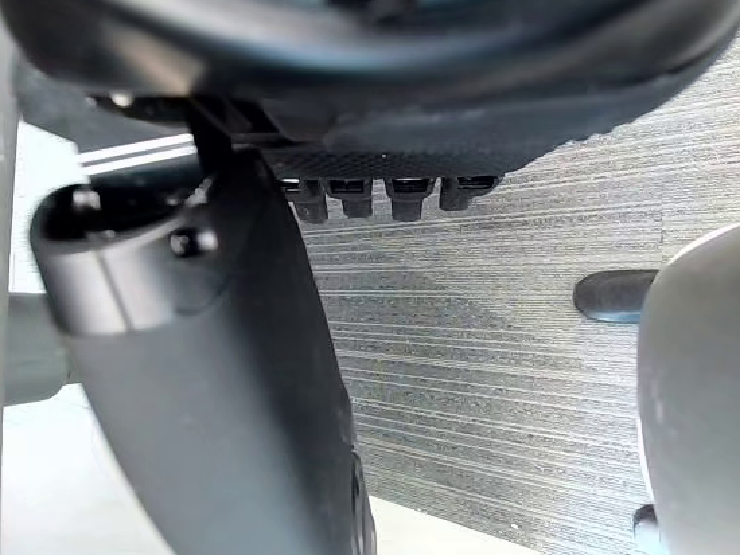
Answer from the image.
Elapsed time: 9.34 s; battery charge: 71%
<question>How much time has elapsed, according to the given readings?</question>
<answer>The elapsed time is 9.34 s.</answer>
<question>Compute the norm of the vector from the spot at pixel 612,347 to the floor at 506,364.</question>
<answer>14.4 cm</answer>
<question>The spot at pixel 612,347 — depth?</question>
<answer>54.4 cm</answer>
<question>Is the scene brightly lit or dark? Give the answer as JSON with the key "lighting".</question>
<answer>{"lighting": "bright"}</answer>
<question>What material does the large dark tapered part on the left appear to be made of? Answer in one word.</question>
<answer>Plastic</answer>
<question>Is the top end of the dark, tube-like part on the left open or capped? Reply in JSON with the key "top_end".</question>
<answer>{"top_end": "open"}</answer>
